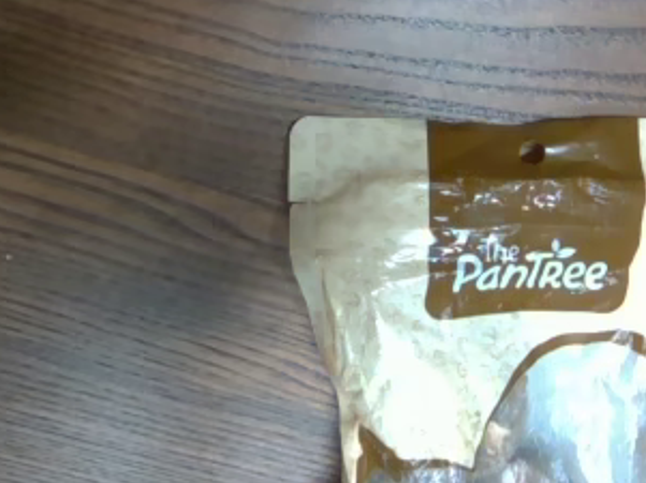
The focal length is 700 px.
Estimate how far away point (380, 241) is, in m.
0.21
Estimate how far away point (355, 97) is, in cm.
22.4
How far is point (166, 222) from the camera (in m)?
0.23
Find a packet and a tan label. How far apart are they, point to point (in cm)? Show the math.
Packet: at (522, 254), depth ≈ 21.7 cm
Tan label: at (535, 183), depth ≈ 21.5 cm
Offset across the image ≈ 2.2 cm
Depth offset = 21.7 - 21.5 = 0.2 cm
Total distance = √(offset across the image² + depth offset²) = √(2.2² + 0.2²) = 2.2 cm
